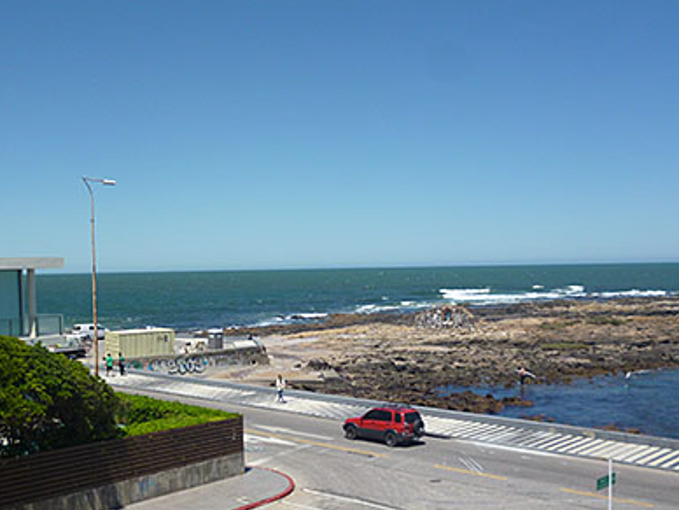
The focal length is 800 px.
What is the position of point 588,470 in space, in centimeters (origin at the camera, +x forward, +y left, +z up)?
(2625, -837, -724)

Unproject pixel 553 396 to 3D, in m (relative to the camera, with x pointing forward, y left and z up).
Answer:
(51.23, -13.97, -9.26)

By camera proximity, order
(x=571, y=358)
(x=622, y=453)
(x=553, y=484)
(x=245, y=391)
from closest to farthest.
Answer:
(x=553, y=484), (x=622, y=453), (x=245, y=391), (x=571, y=358)

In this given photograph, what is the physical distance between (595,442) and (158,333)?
34.3 metres

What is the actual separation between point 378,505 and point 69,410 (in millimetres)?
8743

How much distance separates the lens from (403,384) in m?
55.9

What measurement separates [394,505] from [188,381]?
2670 cm

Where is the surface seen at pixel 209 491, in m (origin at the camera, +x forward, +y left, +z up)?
(22.95, 3.82, -6.92)

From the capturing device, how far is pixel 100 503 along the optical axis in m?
20.6

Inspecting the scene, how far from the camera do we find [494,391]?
176ft

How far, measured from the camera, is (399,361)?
6766cm

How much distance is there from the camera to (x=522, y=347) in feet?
253

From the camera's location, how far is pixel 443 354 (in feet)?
239

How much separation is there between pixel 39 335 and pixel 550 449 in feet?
61.5

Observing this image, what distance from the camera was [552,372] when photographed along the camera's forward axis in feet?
199

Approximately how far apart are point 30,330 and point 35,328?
0.64ft

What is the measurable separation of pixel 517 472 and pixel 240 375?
32.1m

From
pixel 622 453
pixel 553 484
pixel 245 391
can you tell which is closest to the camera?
pixel 553 484

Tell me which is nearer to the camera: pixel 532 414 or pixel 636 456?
pixel 636 456

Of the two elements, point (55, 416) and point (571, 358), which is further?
point (571, 358)

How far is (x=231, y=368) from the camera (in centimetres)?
5852

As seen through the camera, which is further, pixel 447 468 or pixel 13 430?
pixel 447 468

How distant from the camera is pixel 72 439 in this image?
21.2m
